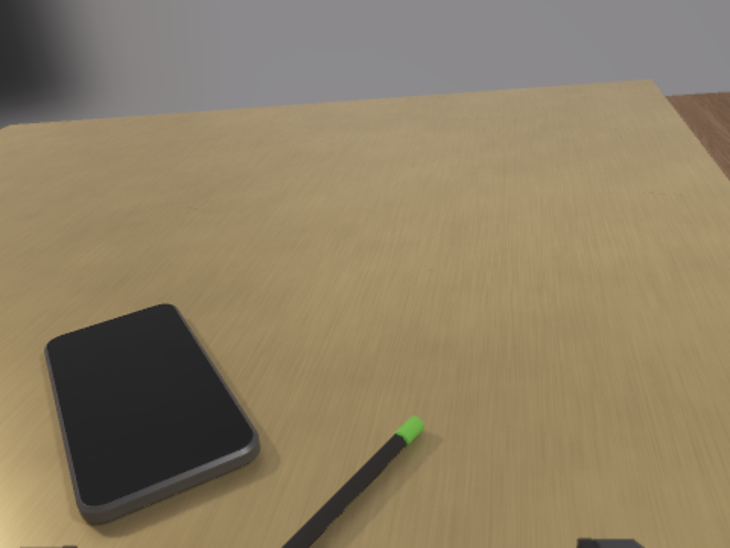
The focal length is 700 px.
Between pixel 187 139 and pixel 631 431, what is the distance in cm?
60.6

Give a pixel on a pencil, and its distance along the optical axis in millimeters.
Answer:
[355, 486], 253 millimeters

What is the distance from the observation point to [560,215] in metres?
0.467

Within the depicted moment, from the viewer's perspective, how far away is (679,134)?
1.935ft

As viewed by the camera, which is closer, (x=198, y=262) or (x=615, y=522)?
(x=615, y=522)

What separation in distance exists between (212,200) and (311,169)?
0.095 metres

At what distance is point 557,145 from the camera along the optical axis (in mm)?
600

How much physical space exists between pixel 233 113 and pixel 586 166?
1.519ft

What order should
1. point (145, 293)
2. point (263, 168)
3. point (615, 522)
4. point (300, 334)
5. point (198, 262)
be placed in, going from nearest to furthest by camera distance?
point (615, 522), point (300, 334), point (145, 293), point (198, 262), point (263, 168)

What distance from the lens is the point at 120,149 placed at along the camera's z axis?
75.1 centimetres

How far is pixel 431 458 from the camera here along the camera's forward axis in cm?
27.1

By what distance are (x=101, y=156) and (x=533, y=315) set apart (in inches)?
21.55

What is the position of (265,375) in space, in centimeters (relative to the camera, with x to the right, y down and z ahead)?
(-4.8, 4.8, 33.4)

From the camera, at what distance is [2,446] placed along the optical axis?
0.997 ft

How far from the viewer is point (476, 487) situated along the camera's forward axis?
255 mm

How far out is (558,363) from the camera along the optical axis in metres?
0.319

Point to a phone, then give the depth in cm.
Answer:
[143, 413], 30.2 cm

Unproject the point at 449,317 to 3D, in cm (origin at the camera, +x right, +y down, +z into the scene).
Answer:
(4.3, 2.2, 36.5)

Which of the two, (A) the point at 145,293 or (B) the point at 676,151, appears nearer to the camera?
(A) the point at 145,293
